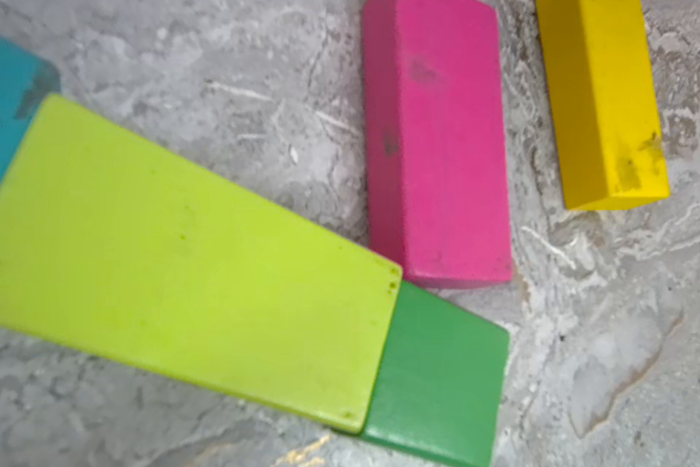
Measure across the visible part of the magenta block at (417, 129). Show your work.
Real size ≈ 3.1 cm
Edge pixels: (366, 133), (503, 125)
Size in pixels = √((503 - 366)² + (133 - 125)²) = 137 px
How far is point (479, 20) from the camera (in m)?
0.109
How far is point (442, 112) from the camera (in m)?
0.101
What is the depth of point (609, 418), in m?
0.142
